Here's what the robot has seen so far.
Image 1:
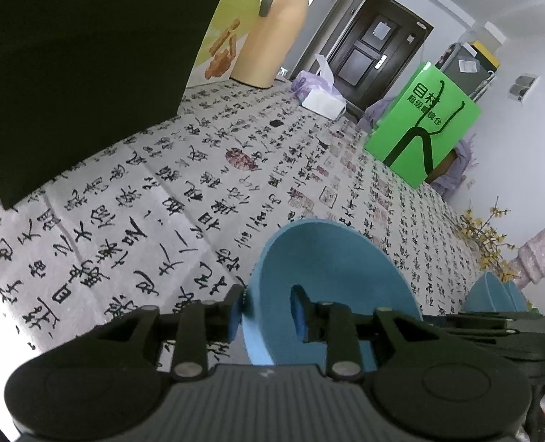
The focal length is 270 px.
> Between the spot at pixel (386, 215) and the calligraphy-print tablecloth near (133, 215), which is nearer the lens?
calligraphy-print tablecloth near (133, 215)
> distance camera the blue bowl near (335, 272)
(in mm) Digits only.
216
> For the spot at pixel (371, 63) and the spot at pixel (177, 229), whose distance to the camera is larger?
spot at pixel (371, 63)
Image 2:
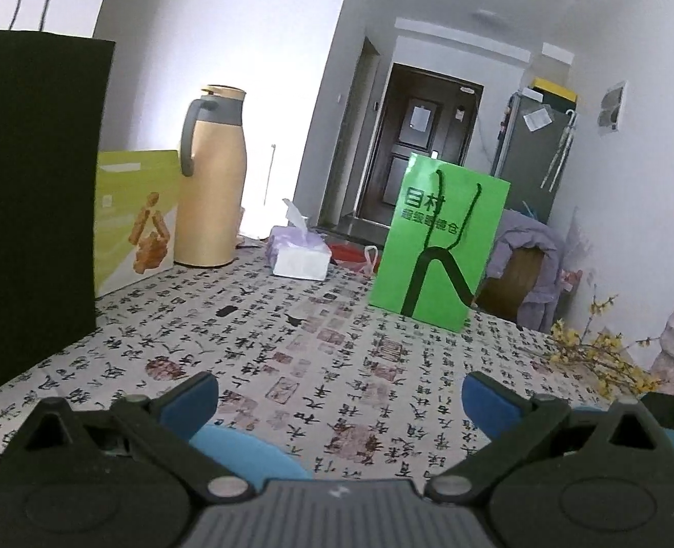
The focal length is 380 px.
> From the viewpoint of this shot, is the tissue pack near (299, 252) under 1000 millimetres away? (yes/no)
Yes.
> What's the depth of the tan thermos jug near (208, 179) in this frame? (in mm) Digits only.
622
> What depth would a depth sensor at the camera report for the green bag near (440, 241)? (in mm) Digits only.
645
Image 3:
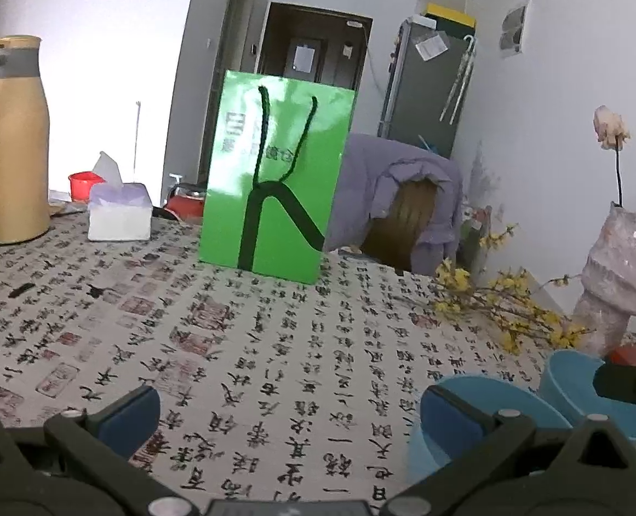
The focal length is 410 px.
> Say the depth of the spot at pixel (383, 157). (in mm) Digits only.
1259
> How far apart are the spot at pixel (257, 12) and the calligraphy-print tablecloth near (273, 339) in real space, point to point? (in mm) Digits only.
4714
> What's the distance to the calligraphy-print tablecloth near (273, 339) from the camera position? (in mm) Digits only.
452
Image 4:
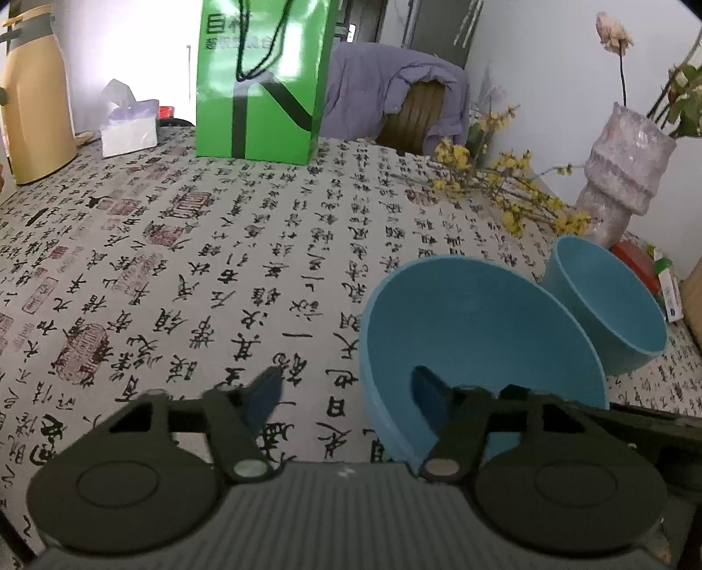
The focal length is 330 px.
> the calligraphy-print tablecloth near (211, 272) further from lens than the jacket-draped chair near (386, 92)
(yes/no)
No.
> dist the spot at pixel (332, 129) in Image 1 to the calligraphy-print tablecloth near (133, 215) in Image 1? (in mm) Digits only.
515
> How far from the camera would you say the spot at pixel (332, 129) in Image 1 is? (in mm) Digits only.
607
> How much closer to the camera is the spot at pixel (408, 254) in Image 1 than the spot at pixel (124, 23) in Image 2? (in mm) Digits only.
2578
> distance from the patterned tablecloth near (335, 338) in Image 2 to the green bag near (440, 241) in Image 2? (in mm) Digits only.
250
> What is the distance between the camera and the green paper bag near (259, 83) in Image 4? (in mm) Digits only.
368
